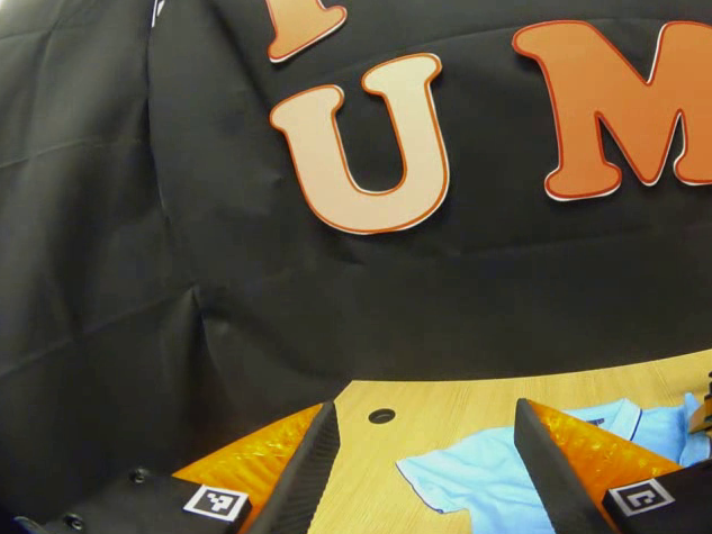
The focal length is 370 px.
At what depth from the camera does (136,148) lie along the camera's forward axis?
0.720 m

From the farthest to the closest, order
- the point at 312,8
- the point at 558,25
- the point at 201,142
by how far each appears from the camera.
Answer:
the point at 201,142, the point at 312,8, the point at 558,25

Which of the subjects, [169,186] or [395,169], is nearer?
[395,169]

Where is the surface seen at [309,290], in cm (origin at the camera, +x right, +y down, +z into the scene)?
(-10.0, 5.7, 76.5)

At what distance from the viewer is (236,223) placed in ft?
2.450

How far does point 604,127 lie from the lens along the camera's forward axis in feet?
1.310

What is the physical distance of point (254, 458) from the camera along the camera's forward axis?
4.16 inches

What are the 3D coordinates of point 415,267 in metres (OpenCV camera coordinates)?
(0.108, 0.000, 0.649)

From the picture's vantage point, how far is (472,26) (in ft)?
1.391

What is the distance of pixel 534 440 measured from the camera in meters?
0.108

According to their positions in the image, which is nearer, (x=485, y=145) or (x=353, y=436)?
(x=485, y=145)

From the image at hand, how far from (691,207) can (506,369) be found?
1.651 feet

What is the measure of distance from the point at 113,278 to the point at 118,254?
0.060 metres

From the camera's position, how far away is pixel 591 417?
17.88 inches

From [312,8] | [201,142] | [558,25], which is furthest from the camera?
[201,142]

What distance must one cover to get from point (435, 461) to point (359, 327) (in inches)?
14.12

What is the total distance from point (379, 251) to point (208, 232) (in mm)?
399

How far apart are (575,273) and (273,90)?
2.271 ft

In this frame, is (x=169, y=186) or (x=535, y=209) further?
(x=169, y=186)

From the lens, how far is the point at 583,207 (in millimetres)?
466

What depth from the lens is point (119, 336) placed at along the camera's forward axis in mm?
633

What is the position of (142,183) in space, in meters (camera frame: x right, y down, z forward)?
(-0.525, -0.217, 0.737)

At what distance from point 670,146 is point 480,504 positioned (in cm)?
65.9
